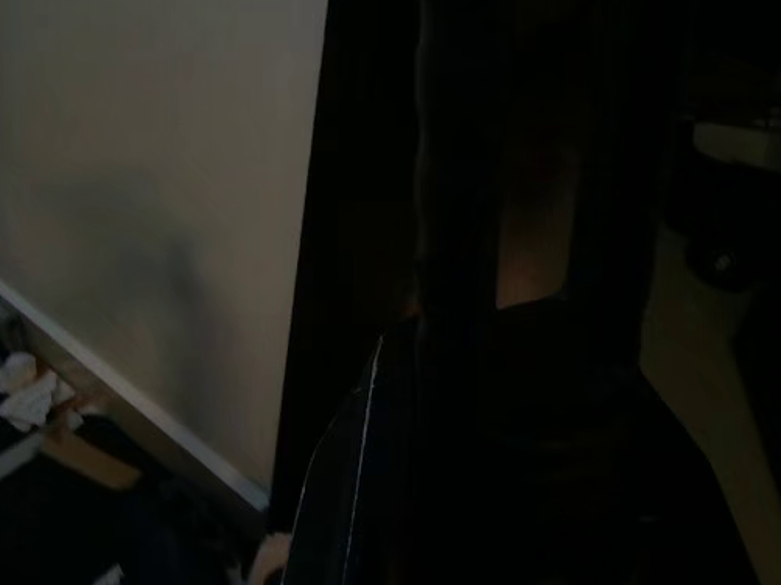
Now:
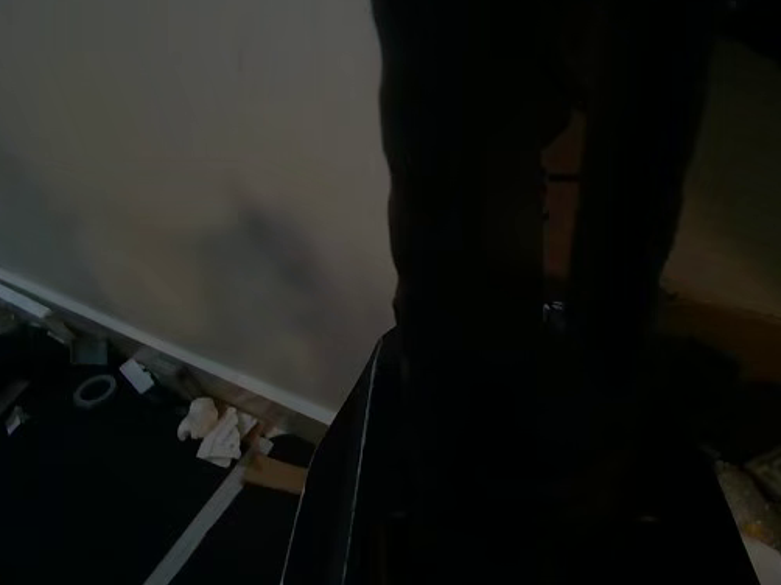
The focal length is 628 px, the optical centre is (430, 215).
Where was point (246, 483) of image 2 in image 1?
[39, 453]
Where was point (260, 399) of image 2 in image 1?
[87, 372]
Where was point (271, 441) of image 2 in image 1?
[82, 418]
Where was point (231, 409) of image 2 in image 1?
[51, 374]
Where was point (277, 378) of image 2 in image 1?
[113, 358]
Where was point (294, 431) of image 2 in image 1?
[110, 415]
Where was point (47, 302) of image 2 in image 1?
out of view
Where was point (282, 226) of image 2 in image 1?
[174, 220]
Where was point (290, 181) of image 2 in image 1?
[197, 184]
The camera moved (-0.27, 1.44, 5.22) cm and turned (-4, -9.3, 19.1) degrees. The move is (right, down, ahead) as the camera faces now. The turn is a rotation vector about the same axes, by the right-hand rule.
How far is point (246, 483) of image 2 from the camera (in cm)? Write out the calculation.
Same point in image 1: (39, 453)
Lens distortion: small
With the camera's turn undone = (39, 453) rotated by (4, 9.3, -19.1) degrees = (255, 477)
Shift in x = 255 - 246 = 9 px, too small to triangulate
Depth by eye ~ 79.8 cm
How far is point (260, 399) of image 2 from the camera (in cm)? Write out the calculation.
Same point in image 1: (87, 372)
Lens distortion: small
With the camera's turn undone = (87, 372) rotated by (4, 9.3, -19.1) degrees = (269, 397)
Shift in x = 269 - 260 = 9 px, too small to triangulate
Depth by eye ~ 81.5 cm
